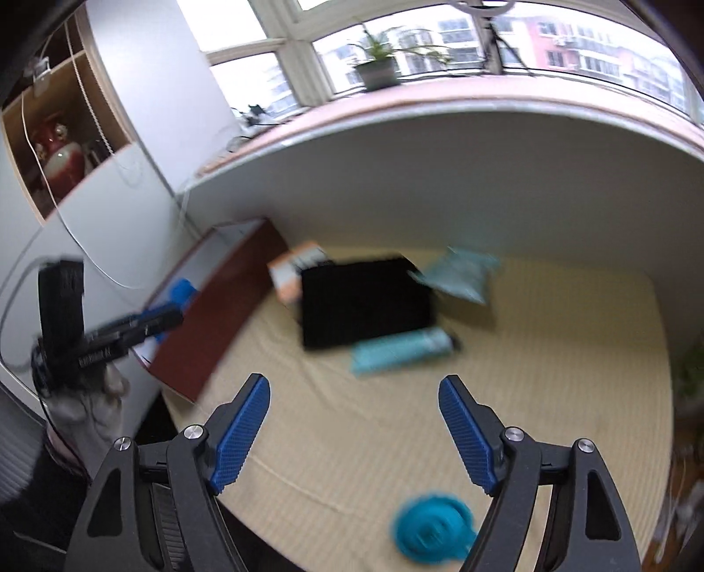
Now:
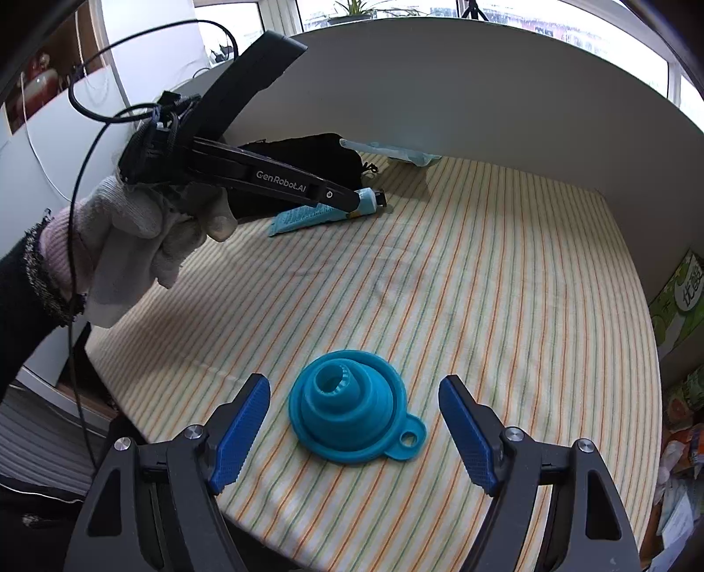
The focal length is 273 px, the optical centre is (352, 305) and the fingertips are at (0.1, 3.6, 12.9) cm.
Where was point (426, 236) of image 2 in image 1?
[490, 379]
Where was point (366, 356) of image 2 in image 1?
[451, 501]
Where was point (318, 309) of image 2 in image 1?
[407, 457]
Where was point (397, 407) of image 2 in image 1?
[466, 529]
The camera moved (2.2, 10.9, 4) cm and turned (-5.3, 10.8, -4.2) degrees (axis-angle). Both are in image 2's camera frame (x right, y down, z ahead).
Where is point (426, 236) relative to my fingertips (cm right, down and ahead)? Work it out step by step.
In image 1: (490, 379)
Lens distortion: too large to triangulate
Estimated depth ≈ 20.7 cm
Right of the camera ≈ 5.9 cm
Down from the camera ≈ -5.5 cm
From the fingertips = (right, down, depth) − fingertips = (5.9, -5.5, 20.7) − (0.1, 3.6, 12.9) = (5.8, -9.1, 7.8) cm
Would closing now pinch that exact spot? no
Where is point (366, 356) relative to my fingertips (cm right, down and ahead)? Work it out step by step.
In image 1: (451, 501)
Lens distortion: too large to triangulate
Estimated depth ≈ 14.5 cm
Right of the camera = (x − centre x) × depth ÷ focal length = (366 − 352) × 14.5 ÷ 273 = 0.7 cm
Down from the camera = (y − centre y) × depth ÷ focal length = (356 − 305) × 14.5 ÷ 273 = 2.7 cm
From the fingertips = (right, down, depth) − fingertips = (0.7, 2.7, 14.5) − (0.1, 3.6, 12.9) = (0.6, -0.9, 1.6) cm
Would closing now pinch that exact spot? no
